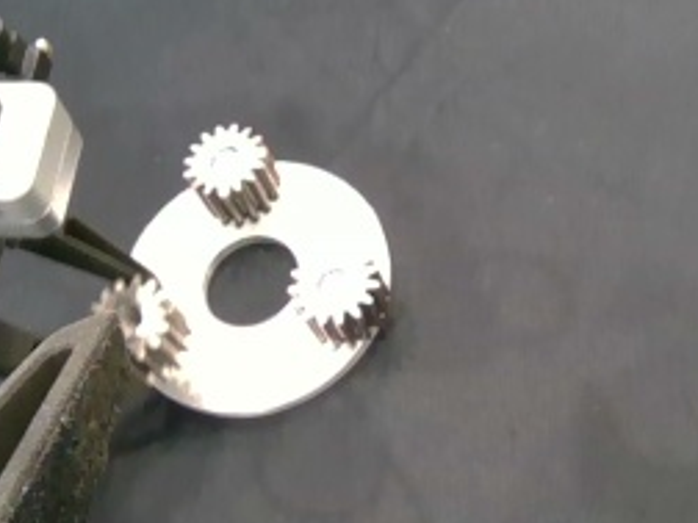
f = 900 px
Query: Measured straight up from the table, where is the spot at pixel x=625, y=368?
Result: 0 inches.
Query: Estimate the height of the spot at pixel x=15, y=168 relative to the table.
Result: 7 inches.
